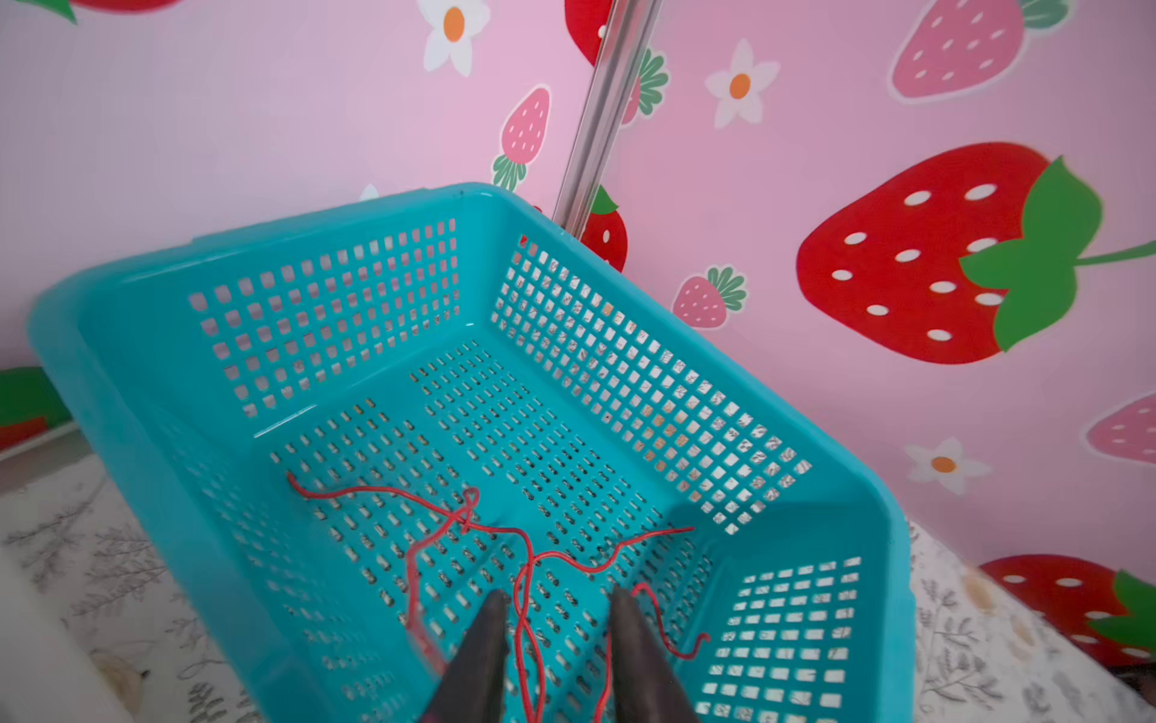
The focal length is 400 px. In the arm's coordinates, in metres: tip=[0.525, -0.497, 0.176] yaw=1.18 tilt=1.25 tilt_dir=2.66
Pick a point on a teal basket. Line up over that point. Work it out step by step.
Teal basket: pixel (350, 209)
Where the gripper would land: (473, 713)
Gap right in the image ≈ -0.118 m
Gap up in the image ≈ 0.208 m
Image right, in the arm's axes = (cos(yaw), sin(yaw)) = (cos(1.18), sin(1.18)) = (0.381, 0.925)
Image up, in the arm's axes = (-sin(yaw), cos(yaw)) = (-0.925, 0.381)
Move = gap right × image right + gap up × image up = -0.118 × (0.381, 0.925) + 0.208 × (-0.925, 0.381) = (-0.237, -0.030) m
New position = tip + move = (0.525, -0.497) + (-0.237, -0.030) = (0.288, -0.527) m
Distance to move = √((-0.237)² + (-0.030)²) = 0.239 m
Lined up to begin with (within 0.02 m)? 0.239 ≥ 0.02, so no
